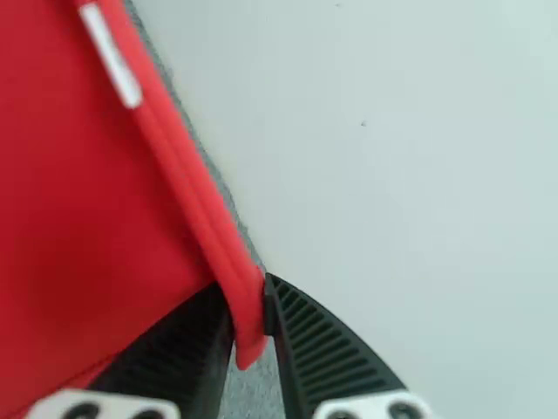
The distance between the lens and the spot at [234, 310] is 115 mm.
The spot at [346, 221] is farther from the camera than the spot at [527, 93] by 91 mm.
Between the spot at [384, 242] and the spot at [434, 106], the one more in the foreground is the spot at [434, 106].
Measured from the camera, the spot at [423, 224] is 310 mm away.
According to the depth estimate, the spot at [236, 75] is 287 mm from the camera.
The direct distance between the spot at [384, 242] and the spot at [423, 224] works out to 37 mm.
